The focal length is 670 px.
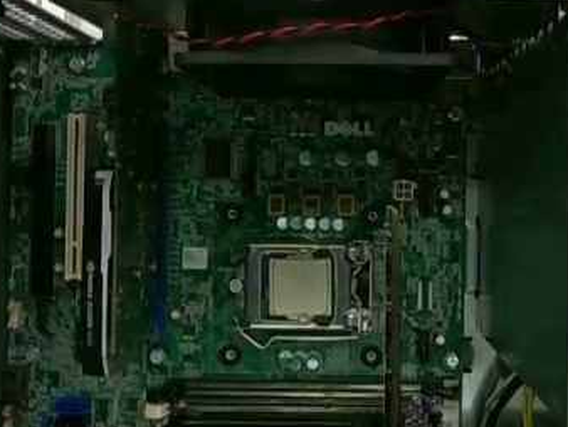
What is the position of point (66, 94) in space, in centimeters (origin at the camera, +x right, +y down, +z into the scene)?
(-11.6, -6.4, 36.5)

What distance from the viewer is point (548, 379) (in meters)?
0.233

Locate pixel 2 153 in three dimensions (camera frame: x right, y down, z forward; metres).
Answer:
(-0.148, -0.032, 0.366)

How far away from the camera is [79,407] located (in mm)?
363

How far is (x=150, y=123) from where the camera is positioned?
333mm

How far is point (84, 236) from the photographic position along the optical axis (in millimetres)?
297

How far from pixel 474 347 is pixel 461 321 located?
0.069 feet

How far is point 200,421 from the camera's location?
362mm

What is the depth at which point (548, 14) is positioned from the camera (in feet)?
0.732

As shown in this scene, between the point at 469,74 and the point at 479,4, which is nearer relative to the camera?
the point at 479,4

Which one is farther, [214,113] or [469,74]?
[214,113]

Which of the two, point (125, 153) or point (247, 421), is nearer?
point (125, 153)

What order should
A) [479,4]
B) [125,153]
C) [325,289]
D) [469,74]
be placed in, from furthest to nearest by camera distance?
[325,289] > [469,74] > [125,153] > [479,4]

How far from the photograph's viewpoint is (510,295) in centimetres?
29.1

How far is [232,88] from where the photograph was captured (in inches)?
10.98

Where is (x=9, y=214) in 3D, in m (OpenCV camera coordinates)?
(-0.146, 0.000, 0.372)

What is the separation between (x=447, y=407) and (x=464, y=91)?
0.549 ft

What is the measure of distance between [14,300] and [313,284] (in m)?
0.160

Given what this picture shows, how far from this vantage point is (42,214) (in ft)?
1.194

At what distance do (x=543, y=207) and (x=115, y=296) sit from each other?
0.591 ft

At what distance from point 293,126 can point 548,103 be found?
15.4 centimetres

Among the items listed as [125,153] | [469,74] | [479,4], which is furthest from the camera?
[469,74]

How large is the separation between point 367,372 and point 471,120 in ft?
0.482
